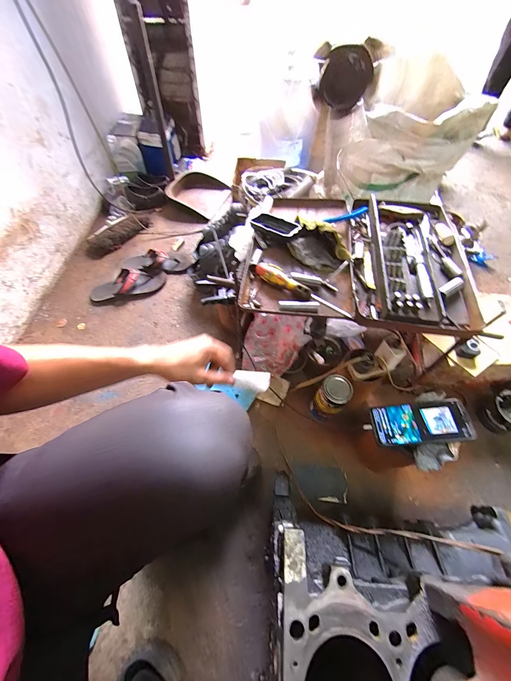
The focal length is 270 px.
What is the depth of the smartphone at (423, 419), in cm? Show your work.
Edge pixels: (372, 429), (470, 418)
Physical size parallel to the image plane ≈ 18.9 cm
Size in the image = √((470 - 372)² + (429 - 418)²) = 99 px
Depth = focal length × physical size / size in the image = 270 × 18.9 / 99 = 51.5 cm
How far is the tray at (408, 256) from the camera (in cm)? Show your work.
Edge pixels: (421, 203), (421, 331)
Physical size parallel to the image plane ≈ 25.2 cm
Size in the image = 331 - 203 = 128 px
Depth = focal length × physical size / size in the image = 270 × 25.2 / 128 = 53.2 cm
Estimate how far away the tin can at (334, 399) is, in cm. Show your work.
Edge pixels: (347, 378), (313, 416)
Physical size parallel to the image plane ≈ 12.8 cm
Size in the image = √((347 - 313)² + (416 - 378)²) = 51 px
Depth = focal length × physical size / size in the image = 270 × 12.8 / 51 = 67.8 cm
